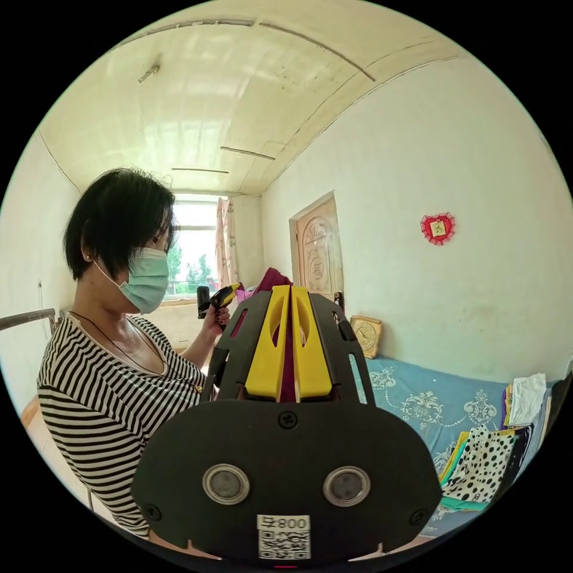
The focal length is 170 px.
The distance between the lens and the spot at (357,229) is 5.3ft.
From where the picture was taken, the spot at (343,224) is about 5.8ft away.
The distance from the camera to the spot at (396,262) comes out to 4.3ft.
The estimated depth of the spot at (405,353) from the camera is 4.1ft.
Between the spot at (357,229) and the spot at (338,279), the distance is 2.1ft.
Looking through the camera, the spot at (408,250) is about 3.9ft away.
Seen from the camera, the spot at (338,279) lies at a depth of 6.6ft.
